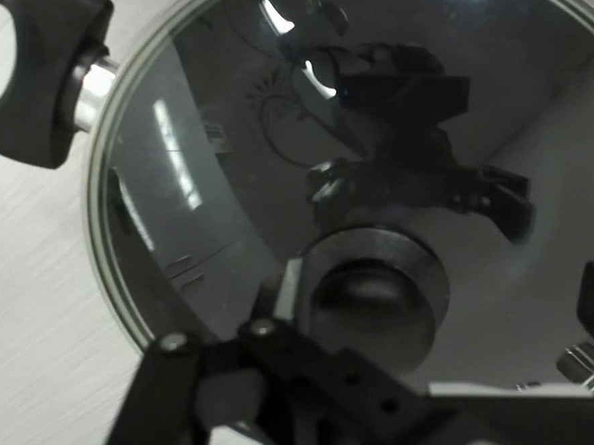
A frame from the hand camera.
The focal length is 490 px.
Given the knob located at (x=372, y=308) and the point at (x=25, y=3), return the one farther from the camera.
The point at (x=25, y=3).
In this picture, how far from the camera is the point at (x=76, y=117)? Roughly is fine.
9 inches.
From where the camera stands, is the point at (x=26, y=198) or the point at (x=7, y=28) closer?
The point at (x=7, y=28).
